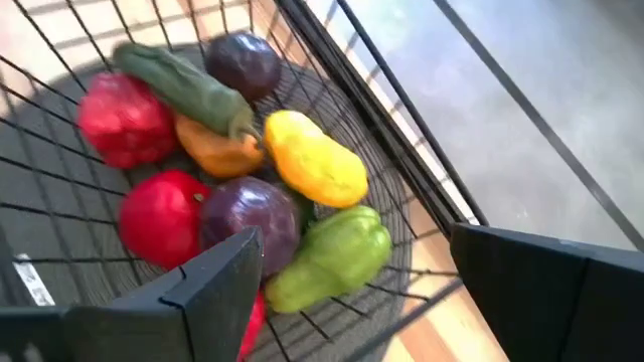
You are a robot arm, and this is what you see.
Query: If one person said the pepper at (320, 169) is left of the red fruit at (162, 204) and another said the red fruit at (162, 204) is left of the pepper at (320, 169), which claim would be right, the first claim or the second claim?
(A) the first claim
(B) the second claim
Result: B
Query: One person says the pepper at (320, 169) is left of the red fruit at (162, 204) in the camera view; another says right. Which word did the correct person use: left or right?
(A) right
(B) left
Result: A
